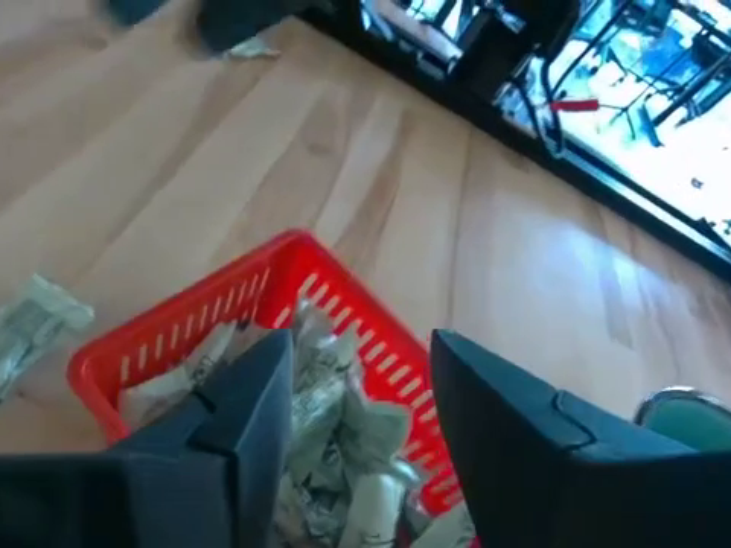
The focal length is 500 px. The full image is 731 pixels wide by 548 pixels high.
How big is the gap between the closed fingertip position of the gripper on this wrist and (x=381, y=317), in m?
0.095

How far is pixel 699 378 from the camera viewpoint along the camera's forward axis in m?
0.417

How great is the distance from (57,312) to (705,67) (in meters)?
4.405

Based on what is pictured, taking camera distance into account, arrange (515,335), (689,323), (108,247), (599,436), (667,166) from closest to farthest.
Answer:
(599,436) < (108,247) < (515,335) < (689,323) < (667,166)

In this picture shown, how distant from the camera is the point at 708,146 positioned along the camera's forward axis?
12.158ft

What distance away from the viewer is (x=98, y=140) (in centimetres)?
25.6

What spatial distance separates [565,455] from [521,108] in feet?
1.627

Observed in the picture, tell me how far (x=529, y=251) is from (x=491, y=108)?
165 mm

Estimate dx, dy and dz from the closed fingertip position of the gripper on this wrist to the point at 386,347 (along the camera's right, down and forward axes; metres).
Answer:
(0.007, 0.013, 0.098)

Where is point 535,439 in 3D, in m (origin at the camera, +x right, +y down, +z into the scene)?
(0.023, 0.022, 0.069)

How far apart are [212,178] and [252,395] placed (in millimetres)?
233

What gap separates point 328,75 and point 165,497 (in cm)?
42.7

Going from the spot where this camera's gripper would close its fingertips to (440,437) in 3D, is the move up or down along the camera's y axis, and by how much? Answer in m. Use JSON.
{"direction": "down", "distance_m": 0.051}

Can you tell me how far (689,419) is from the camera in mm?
210

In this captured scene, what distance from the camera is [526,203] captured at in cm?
45.1

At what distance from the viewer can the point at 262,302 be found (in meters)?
0.218

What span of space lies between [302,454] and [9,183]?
18.2 cm

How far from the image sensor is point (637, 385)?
367 mm

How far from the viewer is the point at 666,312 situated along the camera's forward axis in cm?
45.5

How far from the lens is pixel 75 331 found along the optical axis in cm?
19.0

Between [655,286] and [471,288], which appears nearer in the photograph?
[471,288]

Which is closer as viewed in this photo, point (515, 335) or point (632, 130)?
point (515, 335)

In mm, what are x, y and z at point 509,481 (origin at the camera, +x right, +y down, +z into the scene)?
(21, 31, 77)

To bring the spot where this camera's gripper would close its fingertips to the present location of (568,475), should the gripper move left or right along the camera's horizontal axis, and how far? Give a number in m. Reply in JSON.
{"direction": "right", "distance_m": 0.023}

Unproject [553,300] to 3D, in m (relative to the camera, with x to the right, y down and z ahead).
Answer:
(0.138, 0.020, 0.380)

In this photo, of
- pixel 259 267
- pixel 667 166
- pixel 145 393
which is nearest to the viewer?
pixel 145 393
